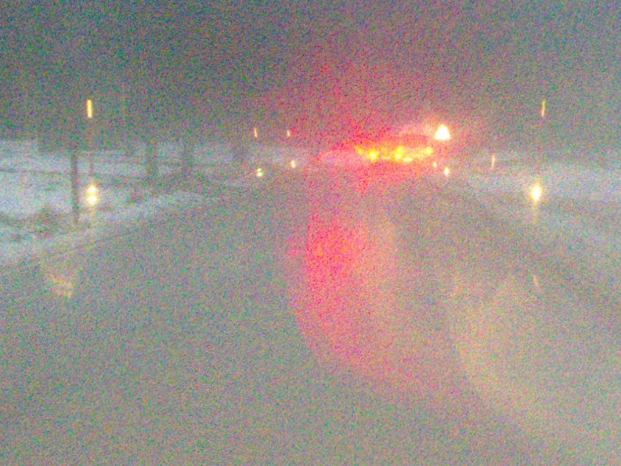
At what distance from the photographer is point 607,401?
15.7 metres

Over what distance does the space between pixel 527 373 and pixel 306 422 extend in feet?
9.43

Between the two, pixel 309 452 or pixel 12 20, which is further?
pixel 12 20

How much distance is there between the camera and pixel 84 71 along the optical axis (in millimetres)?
54189

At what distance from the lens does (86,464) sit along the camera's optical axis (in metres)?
13.0

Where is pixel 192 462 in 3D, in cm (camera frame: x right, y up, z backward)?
(-56, -108, -1283)

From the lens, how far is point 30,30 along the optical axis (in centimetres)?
5466

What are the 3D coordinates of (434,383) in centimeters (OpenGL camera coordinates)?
(78, -94, -1681)

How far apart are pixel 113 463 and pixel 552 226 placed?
1394 inches

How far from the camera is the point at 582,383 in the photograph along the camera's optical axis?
17.2m

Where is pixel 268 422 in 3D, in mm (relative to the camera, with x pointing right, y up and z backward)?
(-229, -1027, -14680)

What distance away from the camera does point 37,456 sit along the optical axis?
1336cm

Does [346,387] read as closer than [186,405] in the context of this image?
No

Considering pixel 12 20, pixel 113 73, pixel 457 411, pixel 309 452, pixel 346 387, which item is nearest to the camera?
pixel 309 452

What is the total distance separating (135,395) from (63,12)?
3869 centimetres

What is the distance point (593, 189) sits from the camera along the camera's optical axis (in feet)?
158

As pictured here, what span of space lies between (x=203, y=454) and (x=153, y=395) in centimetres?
314

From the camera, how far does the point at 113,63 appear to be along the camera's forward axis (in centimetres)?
4862

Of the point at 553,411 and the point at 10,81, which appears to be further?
the point at 10,81

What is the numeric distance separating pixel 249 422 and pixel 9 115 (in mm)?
38843

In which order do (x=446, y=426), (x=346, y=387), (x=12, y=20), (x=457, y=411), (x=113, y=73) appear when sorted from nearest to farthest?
(x=446, y=426), (x=457, y=411), (x=346, y=387), (x=113, y=73), (x=12, y=20)

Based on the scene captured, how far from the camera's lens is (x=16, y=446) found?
45.2ft

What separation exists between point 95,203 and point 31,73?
623cm
